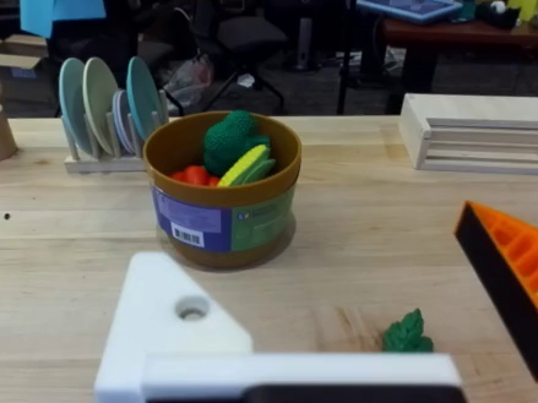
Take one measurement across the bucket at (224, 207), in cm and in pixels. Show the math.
True size ≈ 12.2 cm
Edge pixels: (151, 190), (294, 190)
Size in the image = 294 - 151 = 143 px
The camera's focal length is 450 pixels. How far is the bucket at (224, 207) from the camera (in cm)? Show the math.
Distance from the camera = focal length × true size / size in the image = 450 × 12.2 / 143 = 38.4 cm
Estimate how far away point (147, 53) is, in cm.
215.0
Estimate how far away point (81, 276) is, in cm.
40.1
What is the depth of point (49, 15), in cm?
168.0
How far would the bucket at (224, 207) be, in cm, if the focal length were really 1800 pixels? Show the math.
Distance from the camera = focal length × true size / size in the image = 1800 × 12.2 / 143 = 153.6 cm
